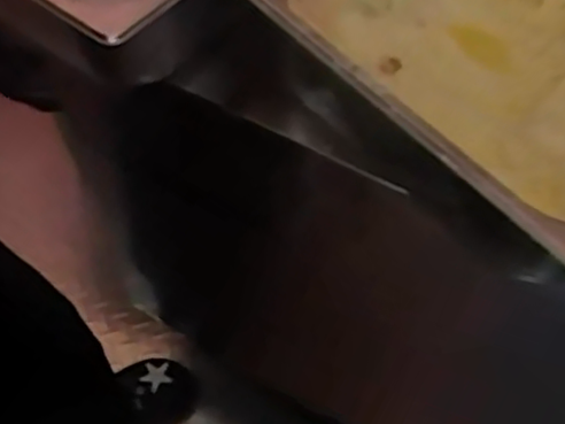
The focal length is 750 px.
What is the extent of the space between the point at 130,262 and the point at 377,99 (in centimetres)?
81.1

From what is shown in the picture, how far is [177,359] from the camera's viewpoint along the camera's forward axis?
1264 millimetres

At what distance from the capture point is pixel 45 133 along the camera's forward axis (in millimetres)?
1632

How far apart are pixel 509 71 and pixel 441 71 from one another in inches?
2.02

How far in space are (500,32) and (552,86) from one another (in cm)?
6.0

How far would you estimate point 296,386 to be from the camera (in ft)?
3.340

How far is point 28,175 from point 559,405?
128.4 cm

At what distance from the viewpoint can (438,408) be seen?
87.5 cm

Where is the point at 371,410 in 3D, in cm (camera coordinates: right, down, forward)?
(11.6, 25.8, 96.5)

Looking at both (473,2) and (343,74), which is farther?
(473,2)

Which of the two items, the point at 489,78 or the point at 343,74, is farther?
the point at 489,78

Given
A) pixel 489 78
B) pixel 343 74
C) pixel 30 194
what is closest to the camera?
pixel 343 74

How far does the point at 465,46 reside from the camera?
575 millimetres

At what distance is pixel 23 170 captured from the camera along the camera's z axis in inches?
65.87

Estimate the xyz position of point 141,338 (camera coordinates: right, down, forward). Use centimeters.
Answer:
(-23.7, 21.4, 127.2)

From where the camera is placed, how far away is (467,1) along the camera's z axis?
58.3cm

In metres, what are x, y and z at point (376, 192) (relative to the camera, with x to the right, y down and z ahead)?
(0.071, -0.015, 0.562)

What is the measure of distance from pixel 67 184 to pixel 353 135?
124.2 cm

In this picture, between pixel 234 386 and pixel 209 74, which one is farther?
pixel 234 386

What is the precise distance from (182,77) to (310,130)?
0.107m

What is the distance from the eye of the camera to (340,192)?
599 mm

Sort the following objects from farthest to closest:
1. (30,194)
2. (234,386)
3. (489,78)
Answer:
(30,194) > (234,386) > (489,78)

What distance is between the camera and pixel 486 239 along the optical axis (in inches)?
18.35
